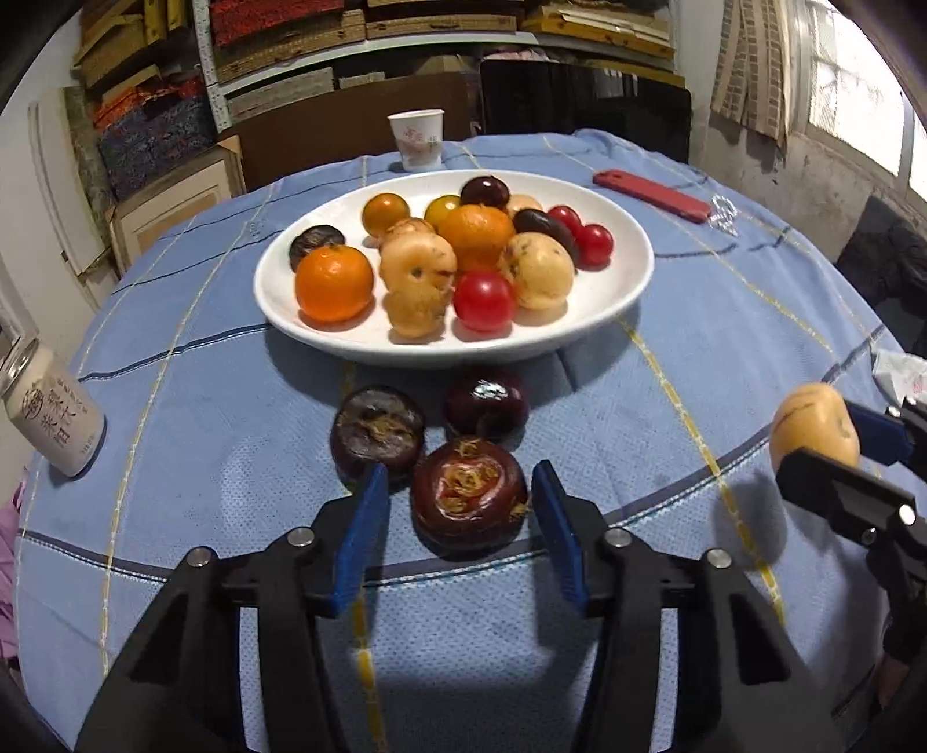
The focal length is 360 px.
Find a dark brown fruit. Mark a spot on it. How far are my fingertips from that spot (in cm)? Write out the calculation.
Where the fingertips would meet: at (457, 474), depth ≈ 13.1 cm
Dark brown fruit: at (468, 487), depth ≈ 11.3 cm
Ahead = object depth - fingertip depth = 11.3 - 13.1 = -1.8 cm
Right of the fingertips ≈ 0.4 cm
Down from the fingertips ≈ 0.0 cm
Straight-line distance = √(ahead² + right² + down²) = √((-1.8)² + 0.4² + 0.0²) = 1.8 cm
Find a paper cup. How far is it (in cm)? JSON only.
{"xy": [416, 131], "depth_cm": 37.0}
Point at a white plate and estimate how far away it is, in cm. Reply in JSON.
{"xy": [603, 293], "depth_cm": 18.8}
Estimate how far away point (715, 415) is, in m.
0.145
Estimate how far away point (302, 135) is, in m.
0.916
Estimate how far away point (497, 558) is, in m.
0.116
